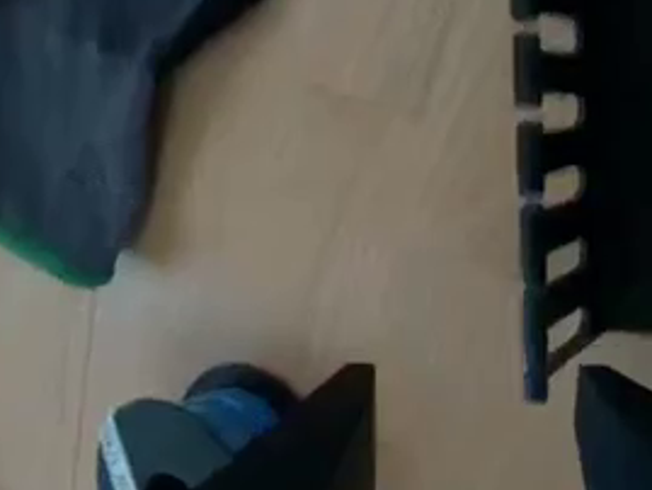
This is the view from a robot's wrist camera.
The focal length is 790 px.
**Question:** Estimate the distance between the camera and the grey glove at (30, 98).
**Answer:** ~9.7 inches.

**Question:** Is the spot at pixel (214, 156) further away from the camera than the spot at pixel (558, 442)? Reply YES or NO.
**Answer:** YES.

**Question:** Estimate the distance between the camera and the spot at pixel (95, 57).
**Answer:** ~9.2 inches.

